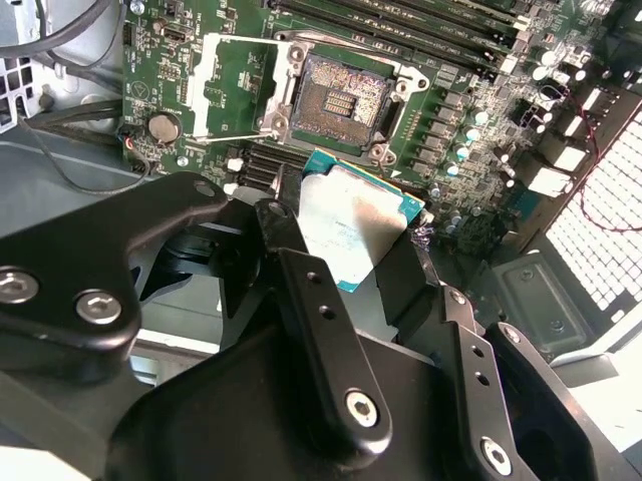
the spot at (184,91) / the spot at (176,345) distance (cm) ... 17.0
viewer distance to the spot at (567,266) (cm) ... 25.4
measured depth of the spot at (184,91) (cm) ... 26.6
